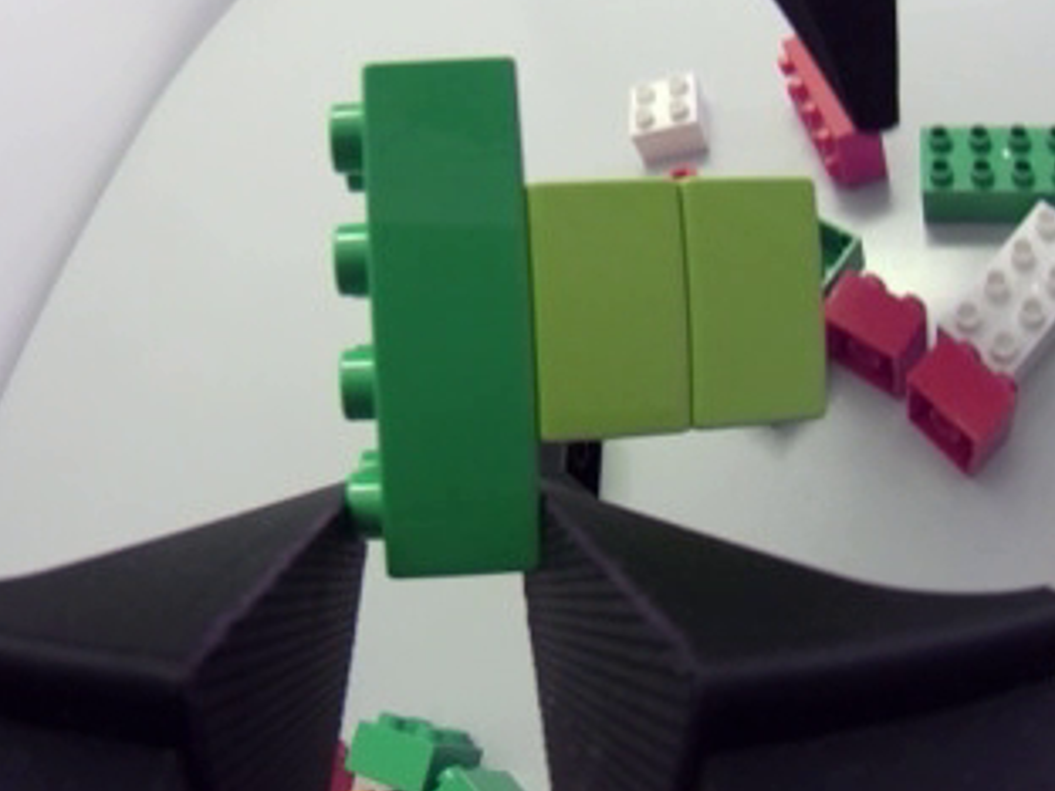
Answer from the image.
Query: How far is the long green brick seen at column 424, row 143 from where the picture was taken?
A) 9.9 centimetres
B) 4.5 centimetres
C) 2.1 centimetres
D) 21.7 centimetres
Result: A) 9.9 centimetres
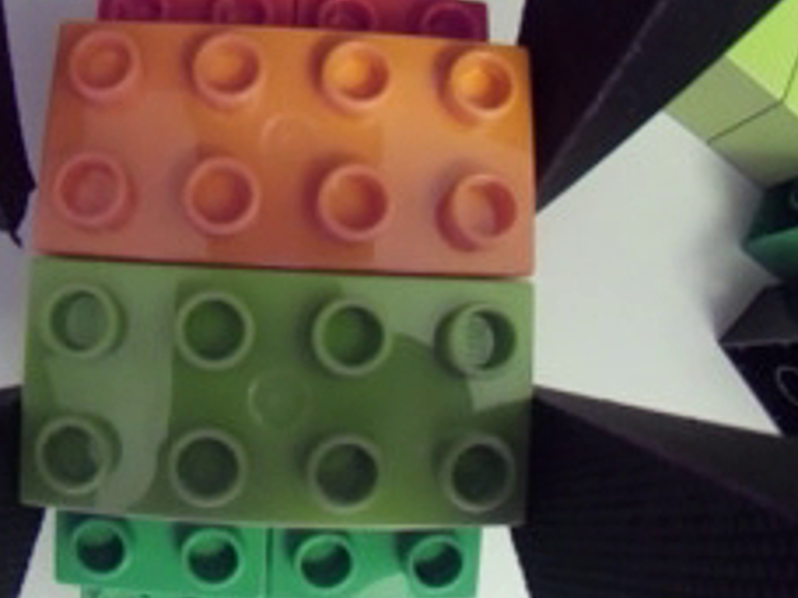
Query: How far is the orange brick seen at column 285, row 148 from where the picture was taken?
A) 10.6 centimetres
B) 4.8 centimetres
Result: A) 10.6 centimetres
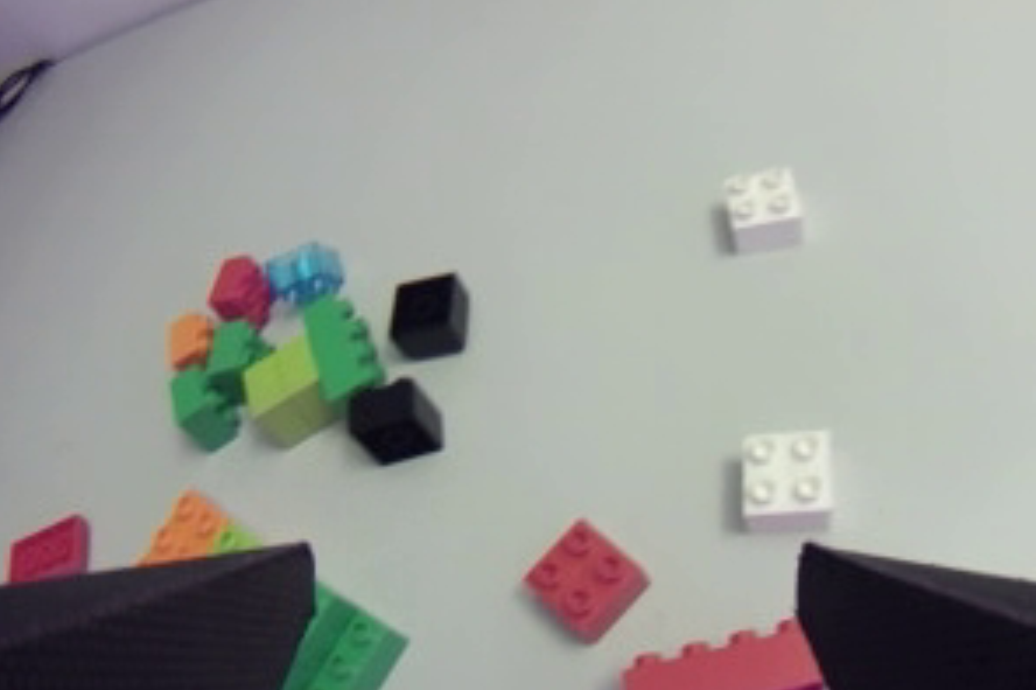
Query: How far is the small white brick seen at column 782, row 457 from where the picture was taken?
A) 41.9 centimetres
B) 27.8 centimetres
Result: B) 27.8 centimetres
